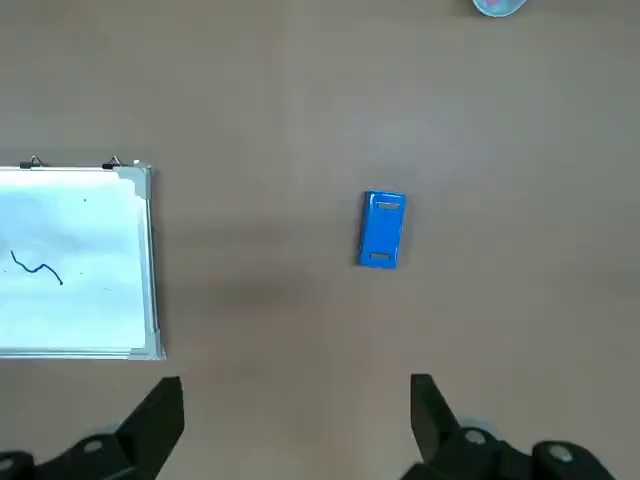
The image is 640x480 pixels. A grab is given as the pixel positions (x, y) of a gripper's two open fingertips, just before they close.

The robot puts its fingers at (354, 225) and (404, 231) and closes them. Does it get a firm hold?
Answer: Yes

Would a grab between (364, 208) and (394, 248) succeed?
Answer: No

